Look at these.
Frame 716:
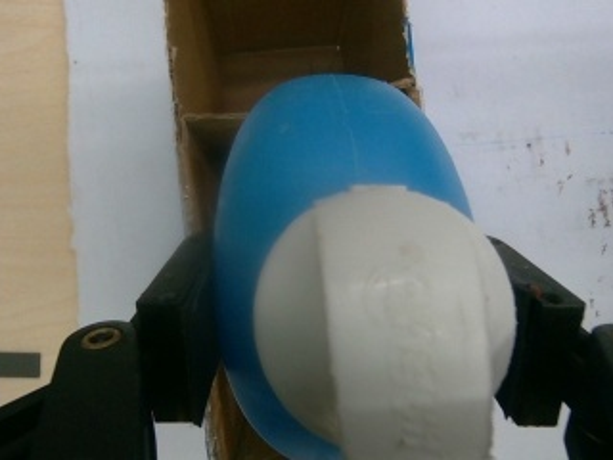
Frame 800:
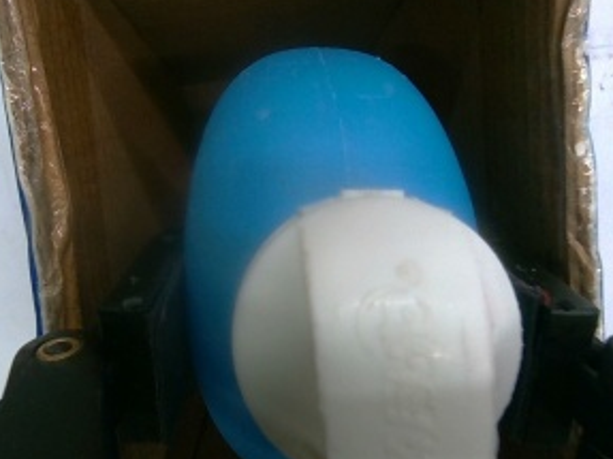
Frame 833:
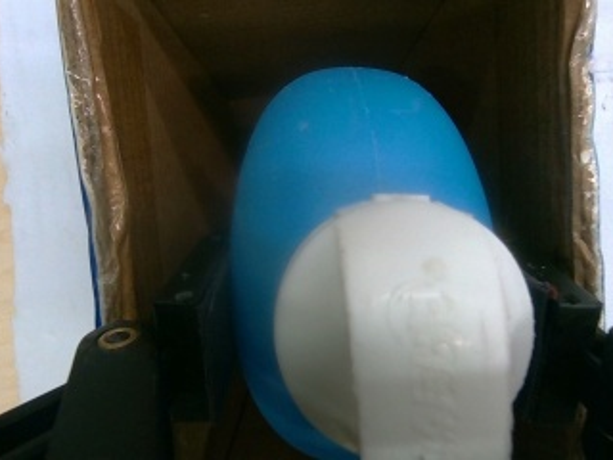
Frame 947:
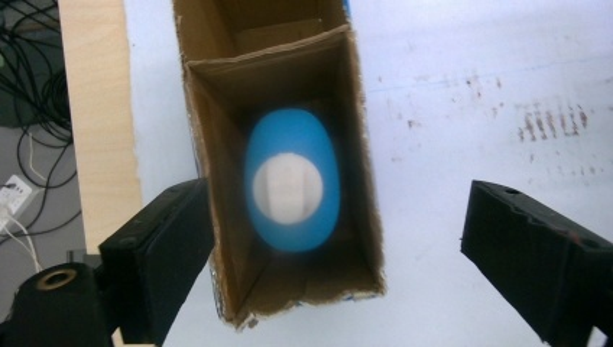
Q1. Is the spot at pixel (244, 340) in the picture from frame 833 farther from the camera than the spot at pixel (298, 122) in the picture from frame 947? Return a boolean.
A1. False

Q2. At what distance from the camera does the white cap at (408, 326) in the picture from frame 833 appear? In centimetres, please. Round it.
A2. 5cm.

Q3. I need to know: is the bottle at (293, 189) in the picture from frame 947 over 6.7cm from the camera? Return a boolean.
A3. True

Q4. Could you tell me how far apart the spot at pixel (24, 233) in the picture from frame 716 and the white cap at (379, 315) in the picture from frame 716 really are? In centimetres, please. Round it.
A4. 38cm.

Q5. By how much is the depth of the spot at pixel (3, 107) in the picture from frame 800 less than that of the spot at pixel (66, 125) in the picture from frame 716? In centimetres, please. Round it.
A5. 11cm.

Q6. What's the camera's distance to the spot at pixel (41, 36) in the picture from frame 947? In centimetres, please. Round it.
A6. 103cm.

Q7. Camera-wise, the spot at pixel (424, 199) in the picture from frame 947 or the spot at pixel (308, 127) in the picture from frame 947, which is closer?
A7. The spot at pixel (308, 127) in the picture from frame 947.

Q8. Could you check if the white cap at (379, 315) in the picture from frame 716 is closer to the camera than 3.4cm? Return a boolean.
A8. False

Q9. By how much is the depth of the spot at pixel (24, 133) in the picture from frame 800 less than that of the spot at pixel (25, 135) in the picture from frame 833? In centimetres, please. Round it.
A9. 17cm.

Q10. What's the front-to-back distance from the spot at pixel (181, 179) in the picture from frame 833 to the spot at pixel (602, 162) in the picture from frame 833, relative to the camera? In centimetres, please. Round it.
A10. 12cm.

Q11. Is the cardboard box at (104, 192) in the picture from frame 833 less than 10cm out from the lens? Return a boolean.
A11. True

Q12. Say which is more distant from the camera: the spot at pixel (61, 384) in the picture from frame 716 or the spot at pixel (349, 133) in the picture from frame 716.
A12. The spot at pixel (349, 133) in the picture from frame 716.

